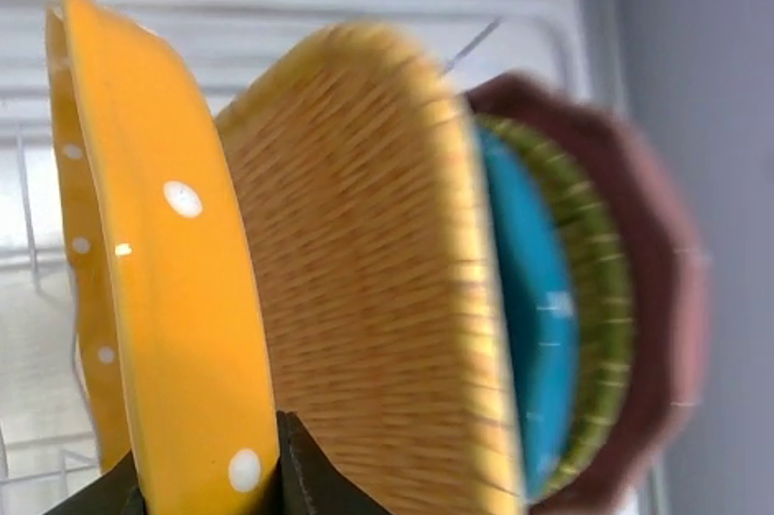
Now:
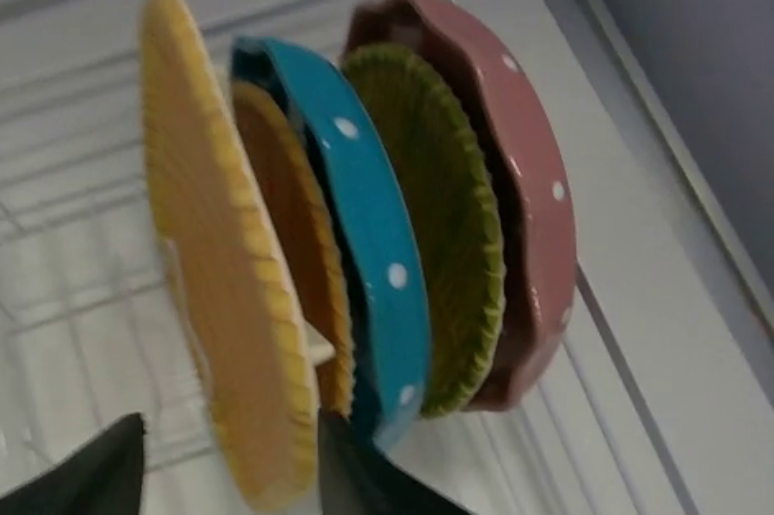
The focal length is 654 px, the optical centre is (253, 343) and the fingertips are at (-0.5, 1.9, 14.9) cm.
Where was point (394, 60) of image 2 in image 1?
[554, 171]
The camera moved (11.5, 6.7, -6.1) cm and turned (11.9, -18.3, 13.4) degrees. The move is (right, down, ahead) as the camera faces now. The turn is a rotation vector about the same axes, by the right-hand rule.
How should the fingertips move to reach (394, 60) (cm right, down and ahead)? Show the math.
Match in image 1: (554, 171)
Lens distortion: small
Corrected for the turn = (554, 171) rotated by (-11.9, 18.3, -13.4) degrees = (790, 187)
Shift in x = 790 - 394 = 396 px
Pixels from centre = 790 - 253 = 537 px
Depth = (focal length * move right - pixels from centre * move ahead) / shift = (654 * 11.5 - 537 * (-6.1)) / 396 = (7521 - (-3275.7)) / 396 = 10796.7 / 396 = 27.3 cm
Right of the camera ≈ 5.9 cm
Down from the camera ≈ -12.0 cm
From the fingertips = (right, down, depth) - fingertips = (5.9, -12.0, 27.3) - (-0.5, 1.9, 14.9) = (6.4, -13.9, 12.4) cm
Is that point where the fingertips would close? no
